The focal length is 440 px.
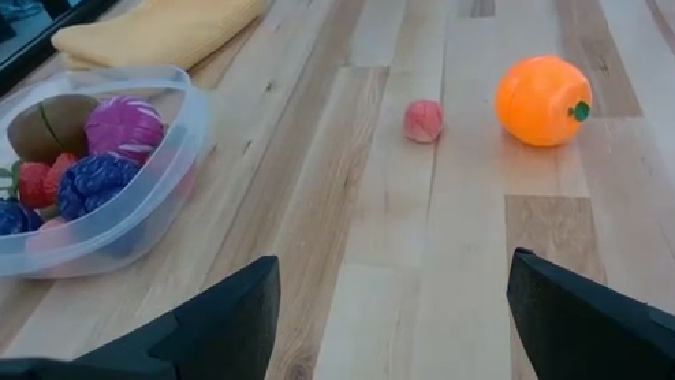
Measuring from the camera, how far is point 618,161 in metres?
0.268

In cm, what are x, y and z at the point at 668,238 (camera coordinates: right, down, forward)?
(17.5, 2.6, 22.7)

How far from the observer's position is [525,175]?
10.80 inches

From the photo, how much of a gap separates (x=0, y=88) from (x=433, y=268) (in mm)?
511

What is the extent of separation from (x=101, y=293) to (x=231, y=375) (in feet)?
0.751

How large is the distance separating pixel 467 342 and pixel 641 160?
0.542 ft

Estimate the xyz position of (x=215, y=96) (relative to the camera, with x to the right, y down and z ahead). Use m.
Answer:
(-0.110, -0.085, 0.405)

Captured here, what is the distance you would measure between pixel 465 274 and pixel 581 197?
8.8cm

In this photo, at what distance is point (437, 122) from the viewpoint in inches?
11.91

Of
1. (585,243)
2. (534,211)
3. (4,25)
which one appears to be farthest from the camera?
(4,25)

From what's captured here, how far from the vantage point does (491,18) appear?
418 mm

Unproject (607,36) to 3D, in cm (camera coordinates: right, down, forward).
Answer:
(22.7, -12.9, 36.5)

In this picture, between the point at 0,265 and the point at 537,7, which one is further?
the point at 537,7

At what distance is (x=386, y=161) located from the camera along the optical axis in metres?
0.305

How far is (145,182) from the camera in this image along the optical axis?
25.1cm

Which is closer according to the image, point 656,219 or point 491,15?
point 656,219

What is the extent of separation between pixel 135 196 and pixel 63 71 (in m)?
0.349

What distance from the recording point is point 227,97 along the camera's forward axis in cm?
39.9

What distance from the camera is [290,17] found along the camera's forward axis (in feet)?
1.626

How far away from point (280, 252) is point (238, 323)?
0.189 m

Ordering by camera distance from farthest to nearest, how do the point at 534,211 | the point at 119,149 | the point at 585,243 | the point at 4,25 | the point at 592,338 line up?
the point at 4,25, the point at 119,149, the point at 534,211, the point at 585,243, the point at 592,338

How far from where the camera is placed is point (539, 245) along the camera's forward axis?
23.8 cm
